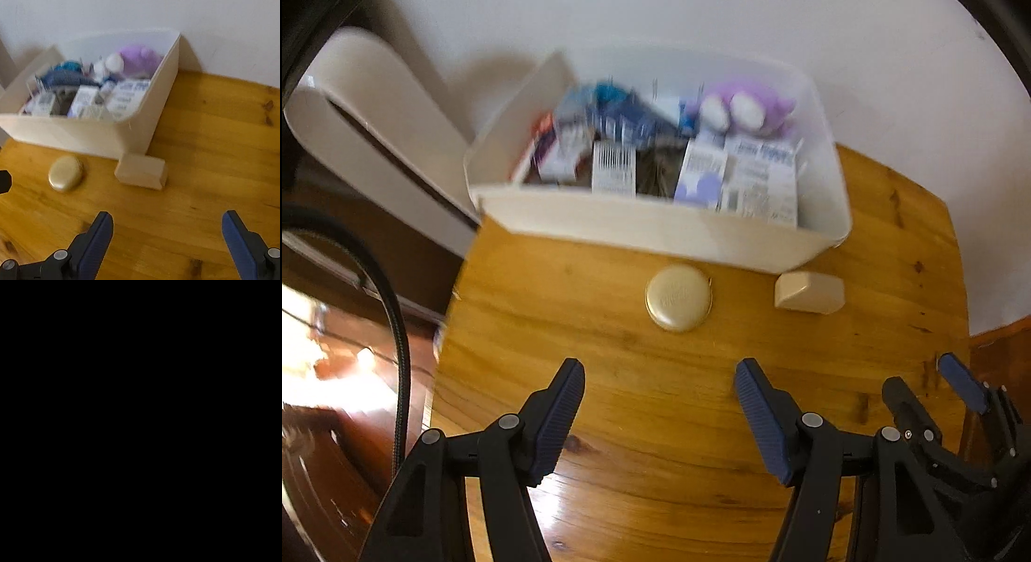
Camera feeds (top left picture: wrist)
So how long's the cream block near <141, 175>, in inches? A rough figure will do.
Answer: around 2 in
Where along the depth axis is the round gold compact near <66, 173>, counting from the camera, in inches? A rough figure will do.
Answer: 10 in.
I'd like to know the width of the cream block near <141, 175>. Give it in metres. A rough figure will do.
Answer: I'd say 0.04 m.
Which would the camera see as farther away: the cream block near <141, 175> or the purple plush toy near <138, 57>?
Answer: Farther: the purple plush toy
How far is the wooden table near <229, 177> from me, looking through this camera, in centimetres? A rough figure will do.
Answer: Roughly 23 cm.
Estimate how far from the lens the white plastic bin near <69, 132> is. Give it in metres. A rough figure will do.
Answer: The camera is 0.22 m from the white plastic bin near <69, 132>.
